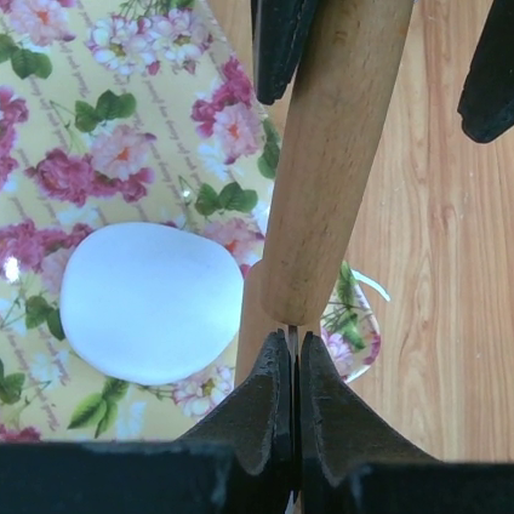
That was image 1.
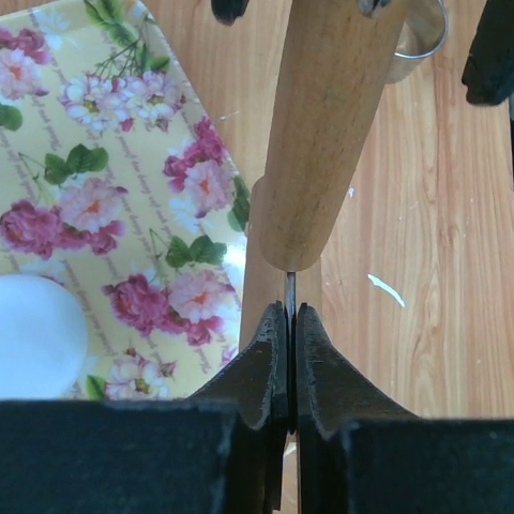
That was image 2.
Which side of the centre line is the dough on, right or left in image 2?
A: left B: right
A
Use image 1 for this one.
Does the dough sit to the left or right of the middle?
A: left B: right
A
